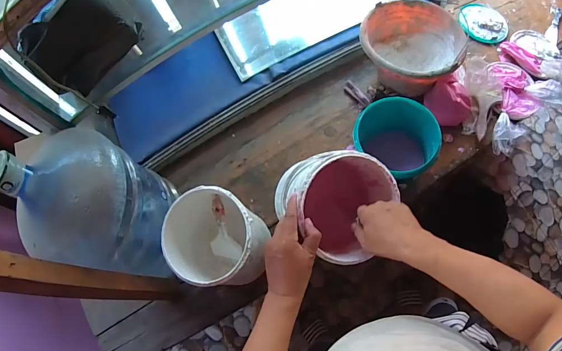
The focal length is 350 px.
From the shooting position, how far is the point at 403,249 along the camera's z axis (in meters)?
0.44

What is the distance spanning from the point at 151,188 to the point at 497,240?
1.13 meters

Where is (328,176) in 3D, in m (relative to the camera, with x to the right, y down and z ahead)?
(0.103, 0.003, 0.740)

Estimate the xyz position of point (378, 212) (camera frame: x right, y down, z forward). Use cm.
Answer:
(14.1, 5.3, 48.8)

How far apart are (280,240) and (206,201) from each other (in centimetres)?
34.1

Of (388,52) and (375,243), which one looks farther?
(388,52)

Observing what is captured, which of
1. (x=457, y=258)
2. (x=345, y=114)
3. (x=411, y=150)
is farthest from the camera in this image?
(x=345, y=114)

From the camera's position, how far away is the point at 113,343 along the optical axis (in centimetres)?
77.3

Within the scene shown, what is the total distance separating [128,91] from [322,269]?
1.04 meters

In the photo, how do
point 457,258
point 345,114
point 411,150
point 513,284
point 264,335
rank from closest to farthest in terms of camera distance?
point 513,284, point 457,258, point 264,335, point 411,150, point 345,114

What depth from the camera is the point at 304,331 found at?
4.305 ft

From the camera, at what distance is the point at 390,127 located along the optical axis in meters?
0.69

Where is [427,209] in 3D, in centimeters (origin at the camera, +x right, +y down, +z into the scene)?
(55.1, 12.8, 122.3)

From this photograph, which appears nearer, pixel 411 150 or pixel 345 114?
pixel 411 150

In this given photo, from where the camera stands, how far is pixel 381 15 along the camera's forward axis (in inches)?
29.63

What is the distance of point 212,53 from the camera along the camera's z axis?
0.92 m

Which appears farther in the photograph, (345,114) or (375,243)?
(345,114)

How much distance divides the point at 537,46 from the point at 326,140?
2.343 feet

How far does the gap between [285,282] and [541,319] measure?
1.181 ft

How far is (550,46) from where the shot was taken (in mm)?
759

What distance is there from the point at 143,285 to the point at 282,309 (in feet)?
1.00

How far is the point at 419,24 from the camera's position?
2.501 feet

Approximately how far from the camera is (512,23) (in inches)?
32.66
